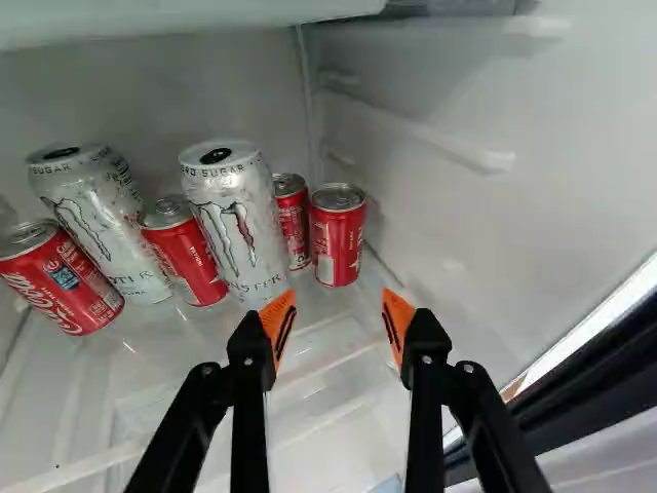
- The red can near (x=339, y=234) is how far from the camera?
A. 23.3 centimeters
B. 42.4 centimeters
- A.
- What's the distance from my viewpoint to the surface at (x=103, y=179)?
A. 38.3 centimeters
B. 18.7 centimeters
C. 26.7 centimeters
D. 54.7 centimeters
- B.
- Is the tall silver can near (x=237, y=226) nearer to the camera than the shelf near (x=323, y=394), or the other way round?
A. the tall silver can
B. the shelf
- A.
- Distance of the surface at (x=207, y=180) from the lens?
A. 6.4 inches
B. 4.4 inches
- A.
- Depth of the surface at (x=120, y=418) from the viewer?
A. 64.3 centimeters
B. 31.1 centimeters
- B.
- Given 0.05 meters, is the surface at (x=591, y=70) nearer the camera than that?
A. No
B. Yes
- A.
